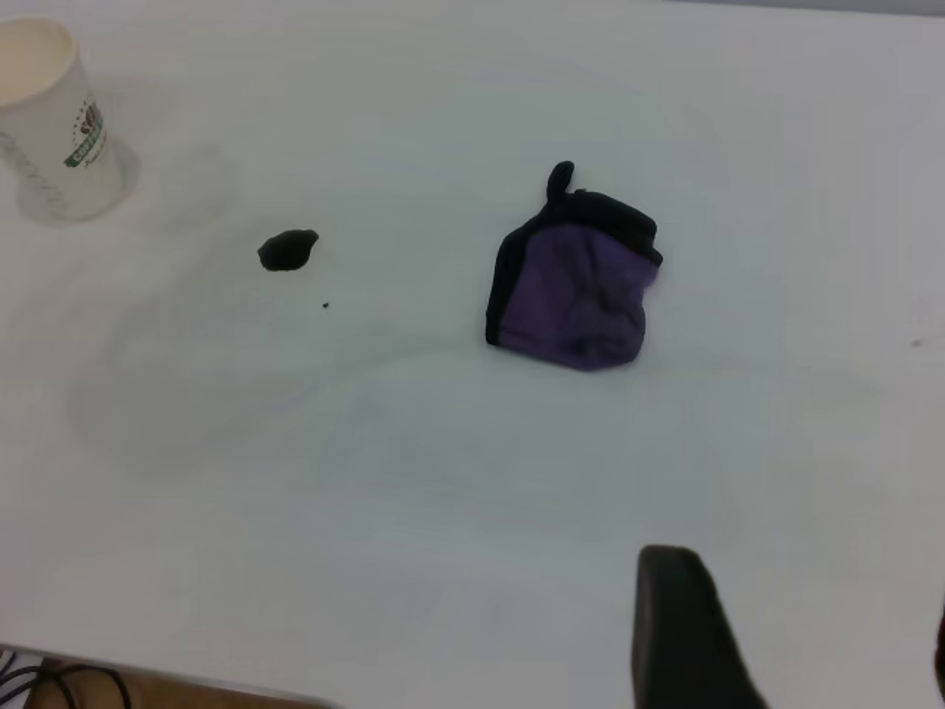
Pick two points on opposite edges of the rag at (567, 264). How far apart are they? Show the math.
Actual span ≈ 10.1 cm
Edge pixels: (500, 248), (650, 284)
Apparent span = sqrt((650 - 500)^2 + (284 - 248)^2) = 154 px
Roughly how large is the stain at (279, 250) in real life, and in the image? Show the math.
Actual span ≈ 3.7 cm
Edge pixels: (257, 250), (310, 250)
Apparent span = 310 - 257 = 53 px
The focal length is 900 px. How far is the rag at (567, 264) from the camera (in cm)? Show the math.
Distance from the camera = focal length * actual span / apparent span = 900 * 10.1 / 154 = 59.0 cm
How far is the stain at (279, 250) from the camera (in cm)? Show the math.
Distance from the camera = focal length * actual span / apparent span = 900 * 3.7 / 53 = 62.8 cm
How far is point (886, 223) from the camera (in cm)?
59.7
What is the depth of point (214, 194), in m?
0.649
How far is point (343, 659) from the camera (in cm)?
46.5
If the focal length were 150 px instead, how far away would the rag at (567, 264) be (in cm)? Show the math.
Distance from the camera = focal length * actual span / apparent span = 150 * 10.1 / 154 = 9.8 cm
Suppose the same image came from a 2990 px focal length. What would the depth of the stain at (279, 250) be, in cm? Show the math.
Distance from the camera = focal length * actual span / apparent span = 2990 * 3.7 / 53 = 208.7 cm
